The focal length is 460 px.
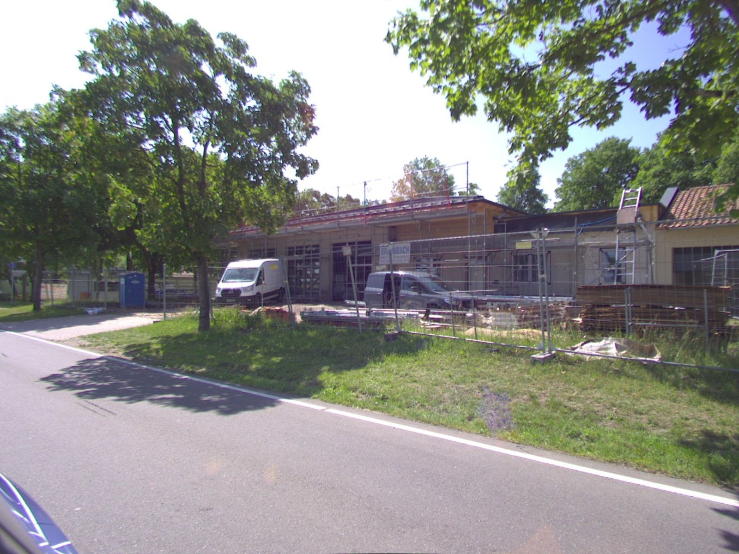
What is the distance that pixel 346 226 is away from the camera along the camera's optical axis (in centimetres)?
2450

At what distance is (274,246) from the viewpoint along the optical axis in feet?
107

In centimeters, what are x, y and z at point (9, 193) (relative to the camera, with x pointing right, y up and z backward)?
(-1600, 362, -2120)

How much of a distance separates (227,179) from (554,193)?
41497 mm

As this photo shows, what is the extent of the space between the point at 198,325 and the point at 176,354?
233 cm

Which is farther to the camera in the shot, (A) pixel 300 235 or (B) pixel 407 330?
(A) pixel 300 235

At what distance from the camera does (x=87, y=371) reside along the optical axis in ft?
28.9

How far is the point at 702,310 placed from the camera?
6.63 m

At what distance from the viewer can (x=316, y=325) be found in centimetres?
1200

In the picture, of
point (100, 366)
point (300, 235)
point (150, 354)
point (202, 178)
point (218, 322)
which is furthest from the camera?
point (300, 235)

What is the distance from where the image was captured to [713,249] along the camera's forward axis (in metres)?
16.5

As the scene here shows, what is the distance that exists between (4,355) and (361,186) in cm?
1631

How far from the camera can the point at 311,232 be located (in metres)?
26.9

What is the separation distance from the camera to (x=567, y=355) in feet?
22.7

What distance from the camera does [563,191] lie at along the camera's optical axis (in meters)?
46.5

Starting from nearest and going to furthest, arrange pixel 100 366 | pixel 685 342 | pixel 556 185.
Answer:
1. pixel 685 342
2. pixel 100 366
3. pixel 556 185

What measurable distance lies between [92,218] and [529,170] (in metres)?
23.0

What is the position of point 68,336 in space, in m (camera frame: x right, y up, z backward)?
(-9.43, -1.82, -14.91)

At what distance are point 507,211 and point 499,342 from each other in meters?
15.3

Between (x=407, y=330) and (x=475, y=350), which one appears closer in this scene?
(x=475, y=350)

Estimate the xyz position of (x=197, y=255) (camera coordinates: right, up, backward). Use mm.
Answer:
(-4638, 574, -12715)

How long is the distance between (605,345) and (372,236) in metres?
20.2
